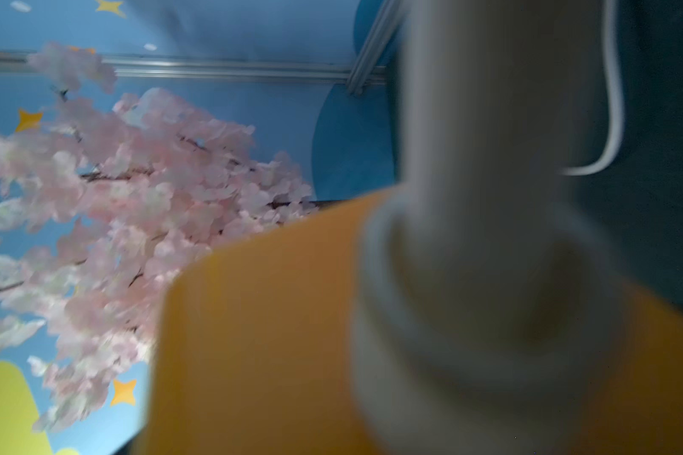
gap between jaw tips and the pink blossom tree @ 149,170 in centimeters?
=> 41.0
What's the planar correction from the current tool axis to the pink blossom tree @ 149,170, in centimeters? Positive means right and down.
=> -27.6, 5.5
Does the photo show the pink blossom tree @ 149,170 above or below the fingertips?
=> above
